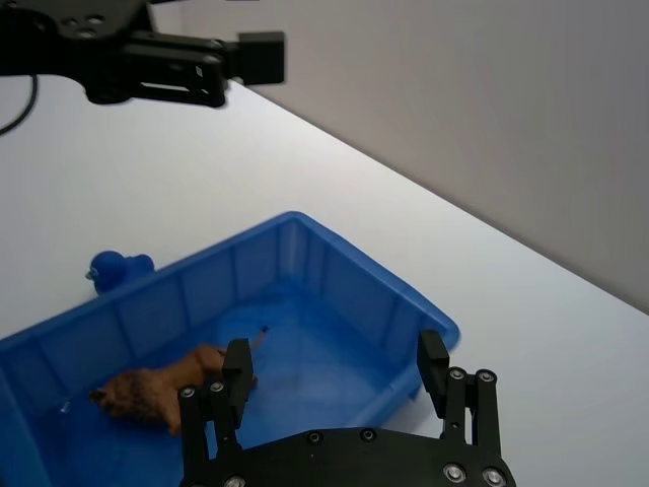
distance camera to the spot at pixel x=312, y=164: 56.0 centimetres
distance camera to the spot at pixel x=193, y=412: 13.6 centimetres
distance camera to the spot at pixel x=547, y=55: 39.0 centimetres
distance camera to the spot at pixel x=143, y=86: 14.9 centimetres
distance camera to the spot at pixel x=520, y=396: 31.5 centimetres
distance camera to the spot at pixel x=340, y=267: 32.6 centimetres
